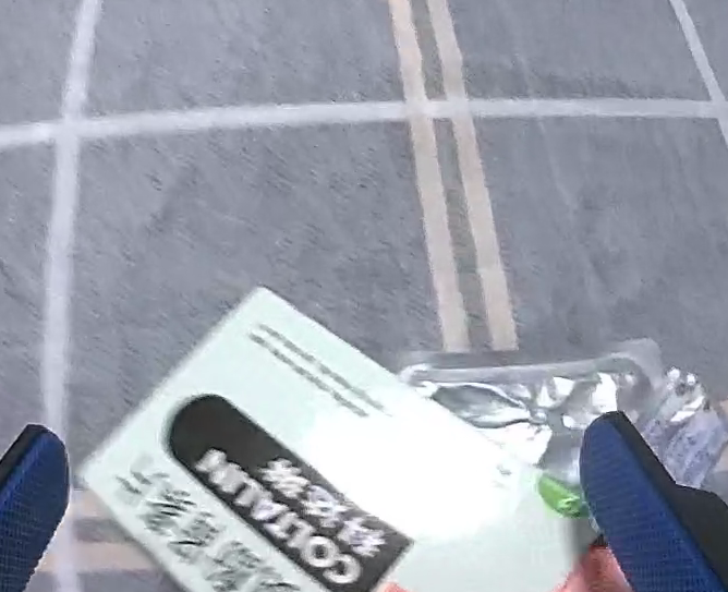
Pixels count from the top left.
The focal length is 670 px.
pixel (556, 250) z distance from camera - 21.3 centimeters
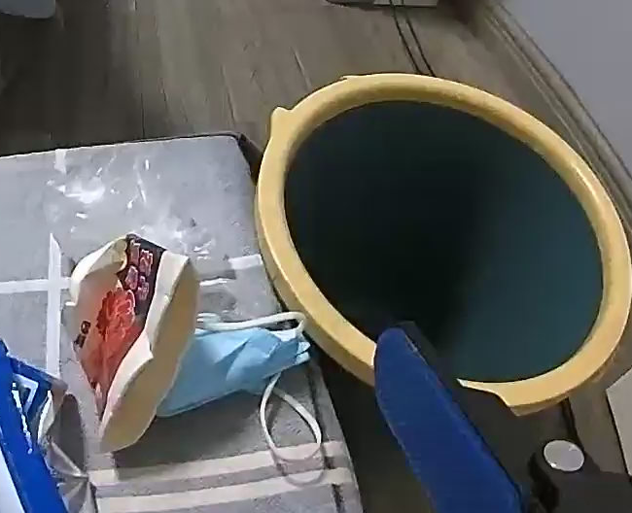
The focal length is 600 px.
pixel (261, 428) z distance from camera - 29.5 centimeters
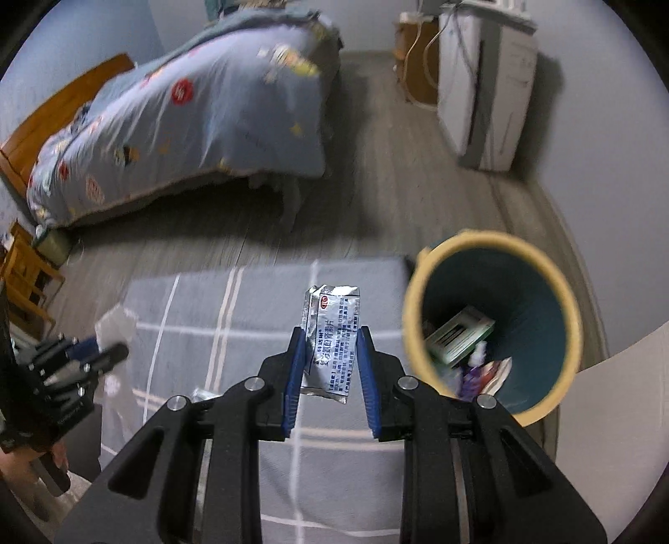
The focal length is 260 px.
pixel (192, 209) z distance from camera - 87.7 centimeters
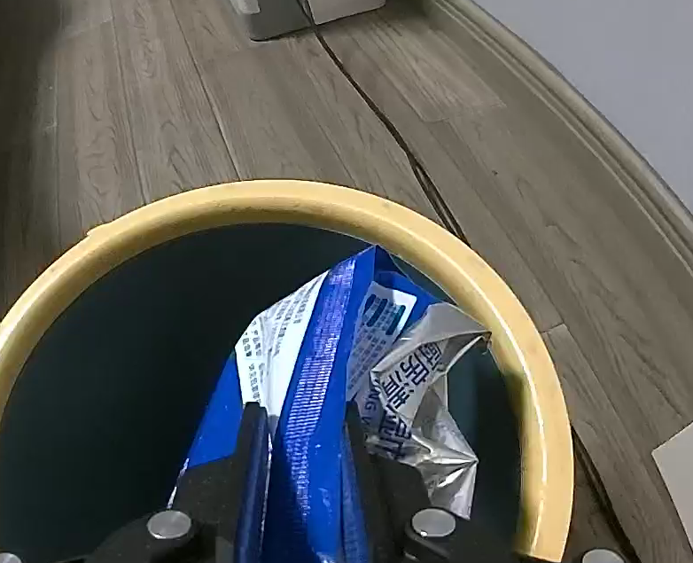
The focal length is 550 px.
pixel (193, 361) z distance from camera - 31.4 centimeters
